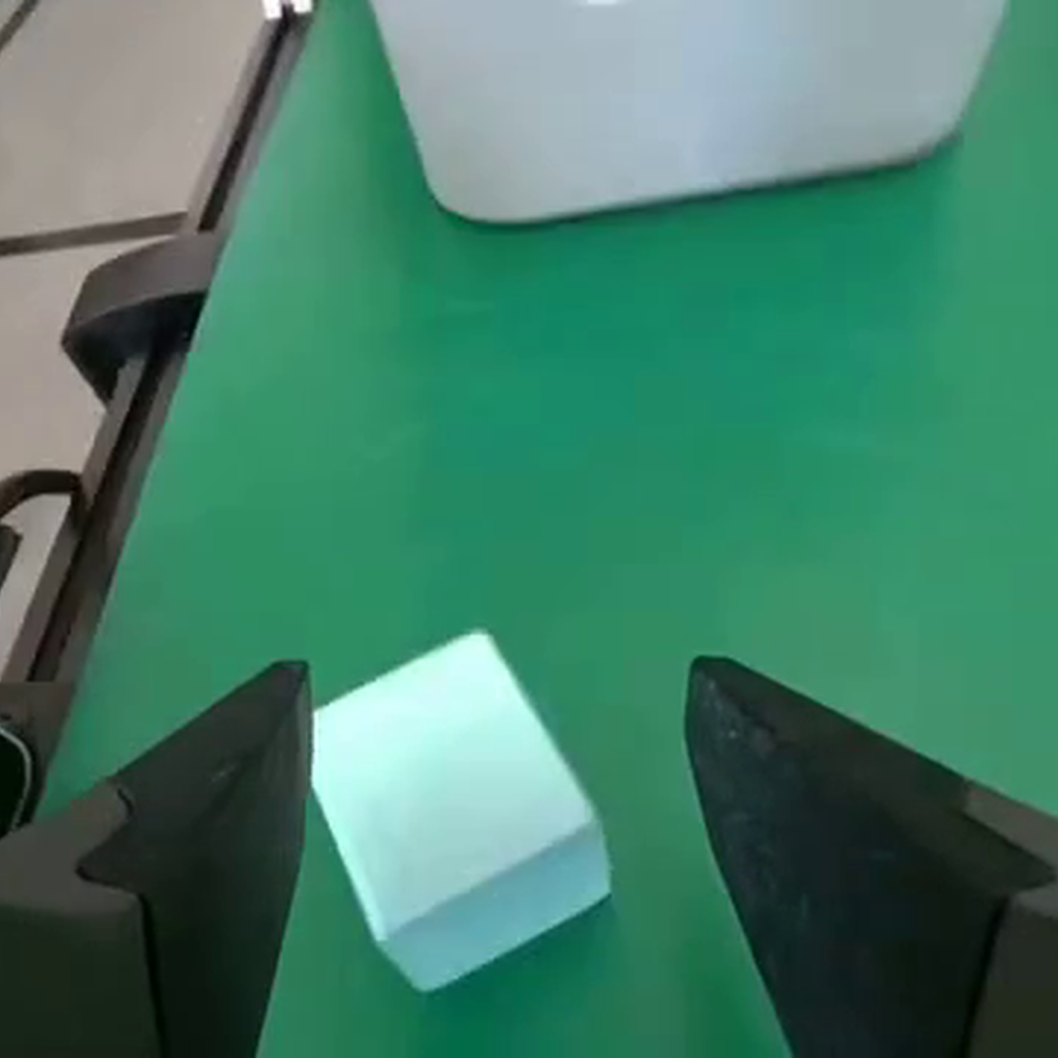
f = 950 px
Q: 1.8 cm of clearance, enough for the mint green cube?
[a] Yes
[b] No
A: [b]
